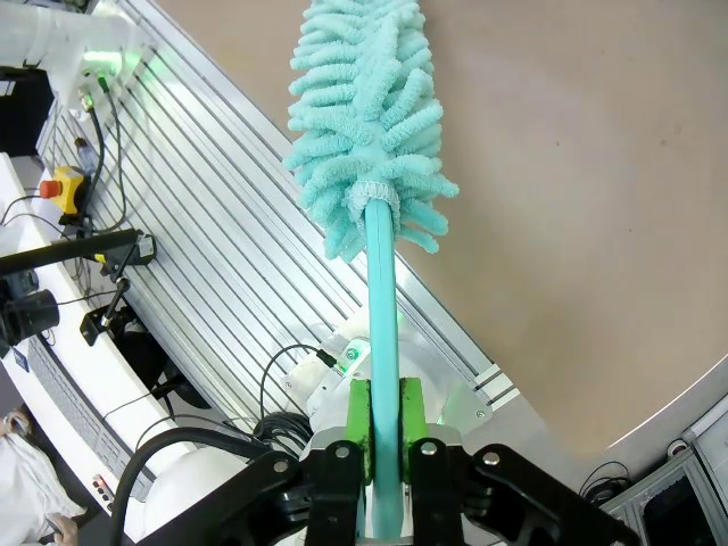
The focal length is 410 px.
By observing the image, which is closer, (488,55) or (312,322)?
(488,55)

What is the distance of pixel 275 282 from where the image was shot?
1.979 ft

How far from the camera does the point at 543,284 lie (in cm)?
35.6

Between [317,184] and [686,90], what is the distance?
365mm

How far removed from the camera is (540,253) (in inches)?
13.77

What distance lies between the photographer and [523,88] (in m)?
0.317

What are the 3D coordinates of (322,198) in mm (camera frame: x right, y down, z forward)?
(-15, -33, 157)

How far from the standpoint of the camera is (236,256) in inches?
24.23

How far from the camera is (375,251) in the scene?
0.140 m

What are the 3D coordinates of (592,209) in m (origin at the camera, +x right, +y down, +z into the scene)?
(0.207, -0.066, 0.325)

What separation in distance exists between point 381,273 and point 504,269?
0.846 feet

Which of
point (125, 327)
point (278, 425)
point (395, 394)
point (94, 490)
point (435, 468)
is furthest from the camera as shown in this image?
point (94, 490)

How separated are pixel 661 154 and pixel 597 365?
21.3 centimetres

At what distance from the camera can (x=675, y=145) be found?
0.282 m

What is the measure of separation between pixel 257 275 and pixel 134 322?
0.324 m

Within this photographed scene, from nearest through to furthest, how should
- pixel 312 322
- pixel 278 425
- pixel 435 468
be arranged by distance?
pixel 435 468, pixel 312 322, pixel 278 425

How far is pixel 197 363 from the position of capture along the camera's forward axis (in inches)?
27.41

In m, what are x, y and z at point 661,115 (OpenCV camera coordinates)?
(0.273, -0.152, 0.280)

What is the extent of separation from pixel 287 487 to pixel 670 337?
39.9 centimetres

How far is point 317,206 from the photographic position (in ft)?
0.521

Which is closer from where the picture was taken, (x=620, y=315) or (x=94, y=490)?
(x=620, y=315)

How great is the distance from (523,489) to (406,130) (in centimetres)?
12.5

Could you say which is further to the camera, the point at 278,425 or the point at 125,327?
the point at 125,327
